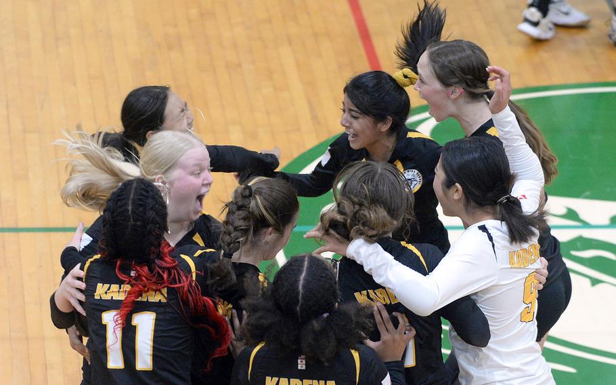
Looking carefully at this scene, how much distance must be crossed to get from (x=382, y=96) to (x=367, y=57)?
6294mm

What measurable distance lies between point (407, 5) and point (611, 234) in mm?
4473

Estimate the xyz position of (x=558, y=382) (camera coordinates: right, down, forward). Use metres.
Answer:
(1.32, 1.00, 8.49)

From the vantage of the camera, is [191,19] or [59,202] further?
[191,19]

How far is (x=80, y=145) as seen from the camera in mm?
6168

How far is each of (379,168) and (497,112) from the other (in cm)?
99

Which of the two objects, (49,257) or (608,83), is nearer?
(49,257)

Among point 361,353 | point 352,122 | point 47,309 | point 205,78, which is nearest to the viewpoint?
point 361,353

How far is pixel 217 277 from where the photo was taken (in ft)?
17.5

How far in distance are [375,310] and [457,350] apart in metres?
0.57

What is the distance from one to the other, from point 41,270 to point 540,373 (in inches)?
187

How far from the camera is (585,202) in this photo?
11055 mm

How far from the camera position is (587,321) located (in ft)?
30.6

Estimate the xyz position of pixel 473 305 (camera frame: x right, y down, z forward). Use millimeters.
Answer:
(550, 375, 5359)

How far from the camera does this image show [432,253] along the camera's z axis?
5.57m

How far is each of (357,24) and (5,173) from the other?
411 centimetres

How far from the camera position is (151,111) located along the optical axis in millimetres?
7367

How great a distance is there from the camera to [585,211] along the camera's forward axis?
35.8 ft

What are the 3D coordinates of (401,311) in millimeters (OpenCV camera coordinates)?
(316, 403, 5473)

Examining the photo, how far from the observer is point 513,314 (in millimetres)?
5547

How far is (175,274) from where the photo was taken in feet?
16.9

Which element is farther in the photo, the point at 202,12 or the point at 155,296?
the point at 202,12

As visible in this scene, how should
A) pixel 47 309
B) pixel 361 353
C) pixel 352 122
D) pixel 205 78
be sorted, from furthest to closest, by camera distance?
pixel 205 78 → pixel 47 309 → pixel 352 122 → pixel 361 353
